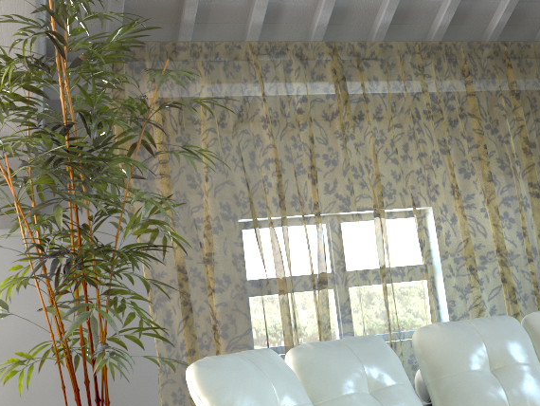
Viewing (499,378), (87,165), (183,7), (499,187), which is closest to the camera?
(499,378)

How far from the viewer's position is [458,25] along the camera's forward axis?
5.58 m

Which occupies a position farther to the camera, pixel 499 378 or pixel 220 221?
pixel 220 221

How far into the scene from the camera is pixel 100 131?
12.3 feet

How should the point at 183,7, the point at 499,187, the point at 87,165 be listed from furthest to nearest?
1. the point at 499,187
2. the point at 183,7
3. the point at 87,165

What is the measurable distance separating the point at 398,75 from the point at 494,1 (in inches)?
205

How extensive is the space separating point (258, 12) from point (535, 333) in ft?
8.69

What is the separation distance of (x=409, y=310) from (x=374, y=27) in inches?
216

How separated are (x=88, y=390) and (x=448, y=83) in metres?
8.12

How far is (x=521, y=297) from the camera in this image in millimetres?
10253

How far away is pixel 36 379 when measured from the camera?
524 cm

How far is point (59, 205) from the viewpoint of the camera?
3.14 metres

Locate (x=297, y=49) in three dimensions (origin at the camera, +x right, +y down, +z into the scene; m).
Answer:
(0.36, -1.98, 10.76)

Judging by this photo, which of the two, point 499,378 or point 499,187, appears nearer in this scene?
point 499,378

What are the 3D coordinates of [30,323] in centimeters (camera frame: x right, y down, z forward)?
(-148, 75, 528)

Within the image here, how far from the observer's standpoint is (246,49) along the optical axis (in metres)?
10.9

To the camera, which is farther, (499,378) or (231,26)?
(231,26)

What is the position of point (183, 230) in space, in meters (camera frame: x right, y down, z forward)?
(-1.11, 0.34, 10.86)

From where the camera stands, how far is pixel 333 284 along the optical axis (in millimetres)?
10346

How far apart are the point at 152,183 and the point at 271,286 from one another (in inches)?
81.3

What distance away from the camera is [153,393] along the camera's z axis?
5.42m

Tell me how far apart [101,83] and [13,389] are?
2.20 metres

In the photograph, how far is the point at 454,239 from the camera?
10.4 meters
